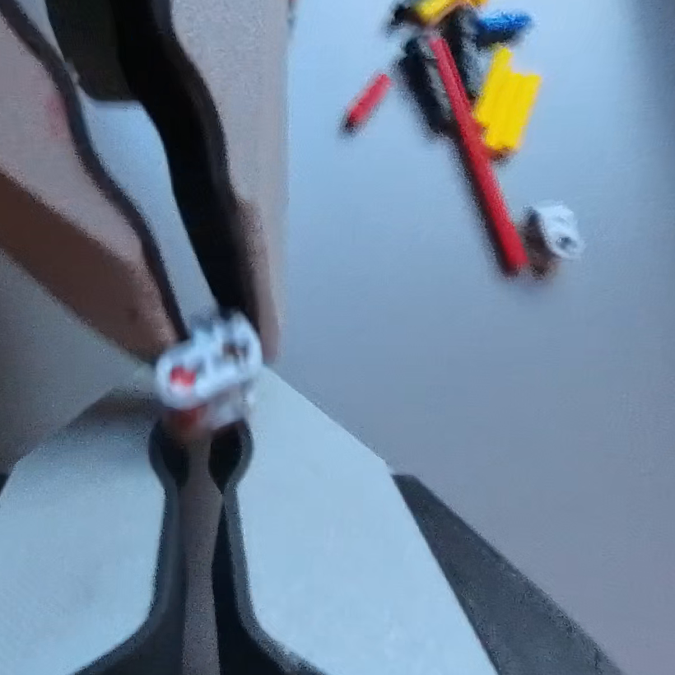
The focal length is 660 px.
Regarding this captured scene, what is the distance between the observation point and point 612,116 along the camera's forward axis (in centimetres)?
20.2

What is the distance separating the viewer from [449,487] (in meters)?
0.16

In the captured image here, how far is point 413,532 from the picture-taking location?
3.46 inches

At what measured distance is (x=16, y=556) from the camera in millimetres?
73

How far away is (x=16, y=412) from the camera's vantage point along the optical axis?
13.5 centimetres

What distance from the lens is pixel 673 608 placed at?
0.17m

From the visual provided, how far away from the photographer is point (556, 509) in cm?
16.7

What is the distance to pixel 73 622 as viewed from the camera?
66 millimetres
